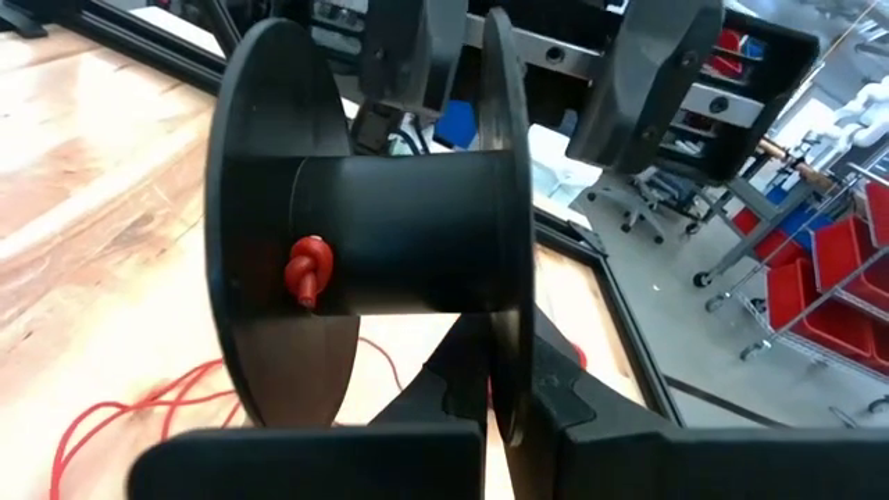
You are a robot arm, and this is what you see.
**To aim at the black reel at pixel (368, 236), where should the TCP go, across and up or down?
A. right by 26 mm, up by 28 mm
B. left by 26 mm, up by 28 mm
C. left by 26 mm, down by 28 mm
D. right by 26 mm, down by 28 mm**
B.

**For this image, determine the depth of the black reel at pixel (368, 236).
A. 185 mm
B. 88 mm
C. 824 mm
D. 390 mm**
B.

